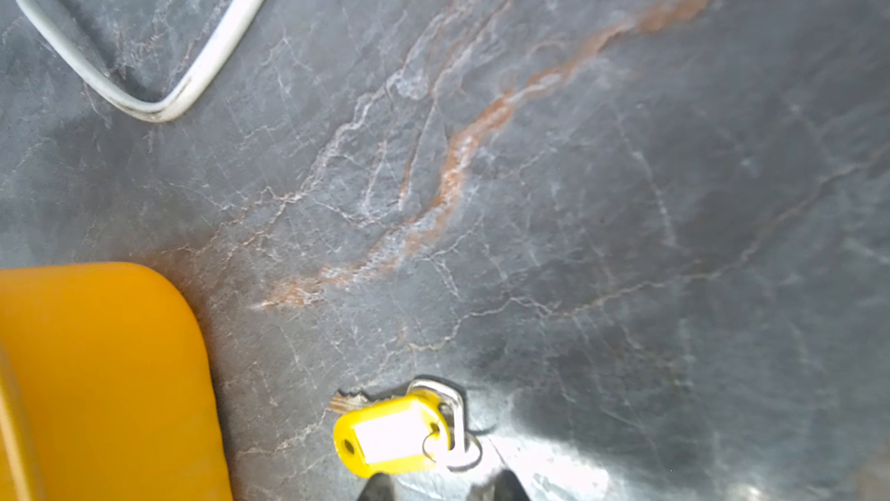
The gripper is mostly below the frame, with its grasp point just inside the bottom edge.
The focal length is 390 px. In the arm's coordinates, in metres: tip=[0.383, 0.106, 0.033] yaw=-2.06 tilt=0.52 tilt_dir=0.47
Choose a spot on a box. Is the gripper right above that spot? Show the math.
Box: pixel (80, 395)
Going straight down, the gripper lands at: (480, 428)
Gap right in the picture ≈ -0.112 m
Gap up in the picture ≈ 0.006 m
Picture right, in the arm's axes = (cos(yaw), sin(yaw)) = (cos(-2.06), sin(-2.06)) = (-0.470, -0.883)
Picture up, in the arm's axes = (-sin(yaw), cos(yaw)) = (0.883, -0.470)
Move = gap right · picture right + gap up · picture up = -0.112 · (-0.470, -0.883) + 0.006 · (0.883, -0.470) = (0.058, 0.096) m
Target = tip + move = (0.383, 0.106) + (0.058, 0.096) = (0.441, 0.202) m
Length of the move = √(0.058² + 0.096²) = 0.112 m
Lined up (within 0.02 m)? 0.112 ≥ 0.02, so no
